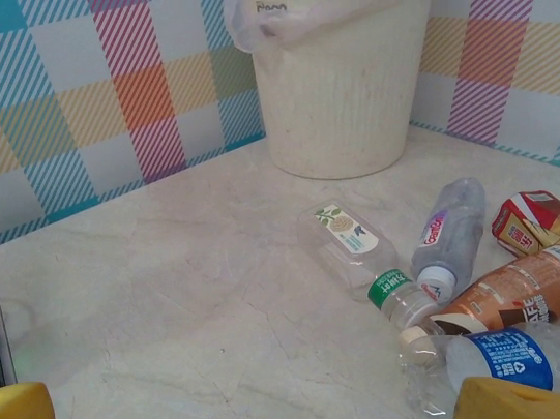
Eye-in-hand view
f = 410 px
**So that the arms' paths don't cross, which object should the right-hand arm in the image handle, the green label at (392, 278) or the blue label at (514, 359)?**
the blue label

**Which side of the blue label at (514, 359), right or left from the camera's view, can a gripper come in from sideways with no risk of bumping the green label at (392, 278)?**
right

